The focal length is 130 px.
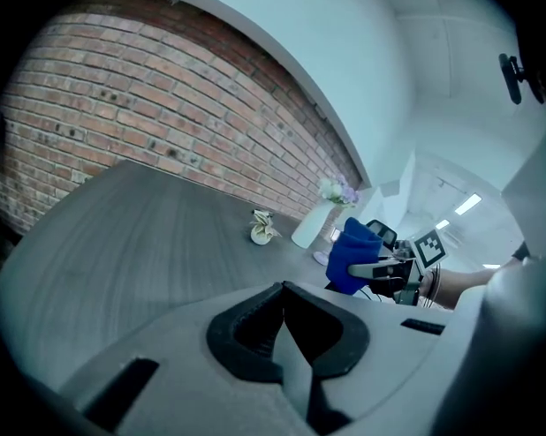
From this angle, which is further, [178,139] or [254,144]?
[254,144]

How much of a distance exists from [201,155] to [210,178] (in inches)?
4.46

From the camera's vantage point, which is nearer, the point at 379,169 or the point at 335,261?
the point at 335,261

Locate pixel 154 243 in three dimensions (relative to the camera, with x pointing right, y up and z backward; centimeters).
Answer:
(-22.2, -4.7, -20.2)

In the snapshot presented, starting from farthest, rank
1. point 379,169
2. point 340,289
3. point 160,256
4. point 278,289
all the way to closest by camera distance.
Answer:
point 379,169
point 340,289
point 160,256
point 278,289

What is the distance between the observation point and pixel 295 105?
1.880 feet

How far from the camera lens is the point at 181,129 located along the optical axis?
0.42m

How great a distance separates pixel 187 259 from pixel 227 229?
0.18 metres

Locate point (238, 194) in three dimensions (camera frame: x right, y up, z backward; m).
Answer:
(-0.184, 0.126, -0.705)

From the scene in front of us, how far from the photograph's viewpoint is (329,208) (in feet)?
1.77

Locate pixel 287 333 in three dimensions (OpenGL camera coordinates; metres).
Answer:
(0.024, -0.202, -0.190)

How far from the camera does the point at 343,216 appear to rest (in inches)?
53.83

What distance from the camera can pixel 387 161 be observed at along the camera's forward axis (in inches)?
42.19

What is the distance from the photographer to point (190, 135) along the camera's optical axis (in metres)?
0.45

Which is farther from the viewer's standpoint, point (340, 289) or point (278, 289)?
point (340, 289)

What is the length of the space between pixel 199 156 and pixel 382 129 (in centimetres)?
138.6

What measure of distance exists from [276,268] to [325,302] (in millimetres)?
292

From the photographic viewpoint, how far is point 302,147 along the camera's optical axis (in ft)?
2.42

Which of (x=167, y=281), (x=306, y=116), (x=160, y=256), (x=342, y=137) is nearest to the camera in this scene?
(x=167, y=281)

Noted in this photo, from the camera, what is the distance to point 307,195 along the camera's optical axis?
0.97 m

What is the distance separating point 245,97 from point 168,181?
0.48 m

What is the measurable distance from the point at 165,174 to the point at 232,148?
31.4cm

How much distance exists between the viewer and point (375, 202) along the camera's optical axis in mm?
1289
